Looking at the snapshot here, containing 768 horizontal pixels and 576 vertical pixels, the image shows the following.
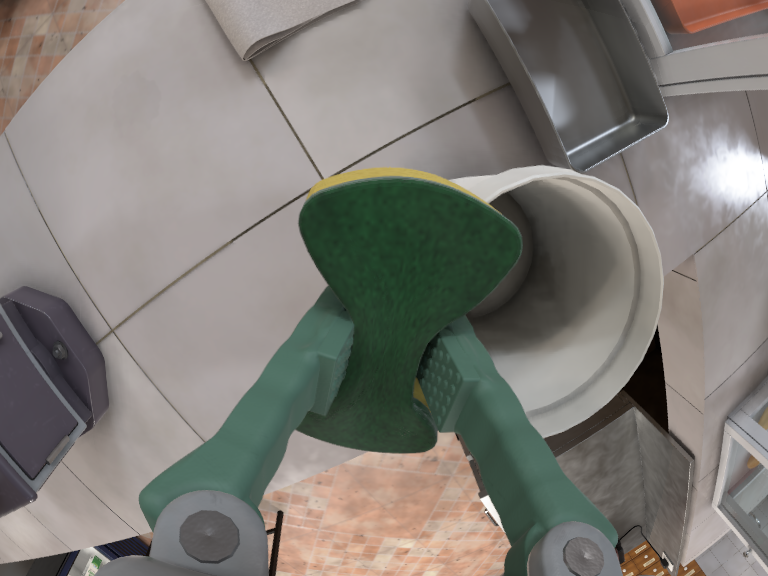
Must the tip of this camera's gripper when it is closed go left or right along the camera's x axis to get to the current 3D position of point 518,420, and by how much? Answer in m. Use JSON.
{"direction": "right", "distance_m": 0.032}

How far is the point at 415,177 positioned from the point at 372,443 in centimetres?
9.6

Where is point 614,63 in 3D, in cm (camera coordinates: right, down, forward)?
(27.3, -26.6, 34.9)

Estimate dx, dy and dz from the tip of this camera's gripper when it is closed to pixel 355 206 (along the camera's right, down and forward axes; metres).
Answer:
(-0.009, -0.033, -0.039)

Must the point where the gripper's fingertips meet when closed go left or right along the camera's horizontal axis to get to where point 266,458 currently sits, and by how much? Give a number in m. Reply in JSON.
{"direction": "left", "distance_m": 0.025}

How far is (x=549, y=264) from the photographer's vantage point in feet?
1.267

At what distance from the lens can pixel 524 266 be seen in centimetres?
42.5

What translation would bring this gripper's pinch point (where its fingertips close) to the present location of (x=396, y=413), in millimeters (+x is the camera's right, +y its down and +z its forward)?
(2, 30, -9)

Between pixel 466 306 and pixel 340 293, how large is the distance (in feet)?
0.116

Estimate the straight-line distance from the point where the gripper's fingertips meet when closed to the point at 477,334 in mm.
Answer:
290

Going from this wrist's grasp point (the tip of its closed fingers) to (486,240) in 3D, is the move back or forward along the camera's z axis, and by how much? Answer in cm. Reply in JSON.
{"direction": "back", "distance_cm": 3.5}

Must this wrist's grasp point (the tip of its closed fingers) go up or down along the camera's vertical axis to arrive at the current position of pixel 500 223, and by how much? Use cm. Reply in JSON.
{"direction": "up", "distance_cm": 3.0}

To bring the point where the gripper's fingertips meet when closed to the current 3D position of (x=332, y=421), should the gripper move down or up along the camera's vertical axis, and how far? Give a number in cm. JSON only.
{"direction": "down", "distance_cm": 3.5}

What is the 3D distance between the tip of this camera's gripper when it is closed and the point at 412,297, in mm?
30

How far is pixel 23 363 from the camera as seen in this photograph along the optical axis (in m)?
0.311

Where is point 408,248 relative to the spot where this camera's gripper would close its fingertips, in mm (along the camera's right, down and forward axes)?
(5, -23, -33)

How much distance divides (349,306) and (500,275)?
4.3 cm

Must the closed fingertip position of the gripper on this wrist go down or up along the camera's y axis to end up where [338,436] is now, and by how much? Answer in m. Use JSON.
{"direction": "down", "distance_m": 0.043}

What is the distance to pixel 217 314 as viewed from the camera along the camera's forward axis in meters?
0.415

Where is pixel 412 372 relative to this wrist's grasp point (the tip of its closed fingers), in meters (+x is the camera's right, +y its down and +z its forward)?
(0.007, 0.014, -0.017)
